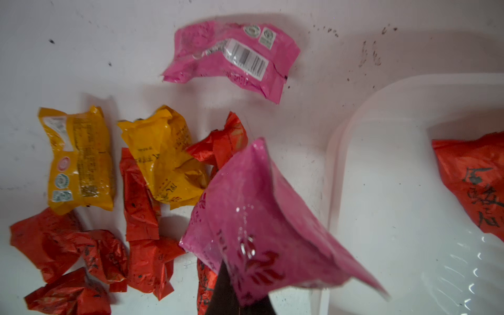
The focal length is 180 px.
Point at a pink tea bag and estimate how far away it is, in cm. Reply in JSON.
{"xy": [251, 54], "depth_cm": 13.8}
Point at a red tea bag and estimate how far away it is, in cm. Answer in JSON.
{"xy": [53, 254], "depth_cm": 20.5}
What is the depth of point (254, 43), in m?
0.14
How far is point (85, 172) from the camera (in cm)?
18.8
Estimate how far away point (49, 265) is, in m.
0.20
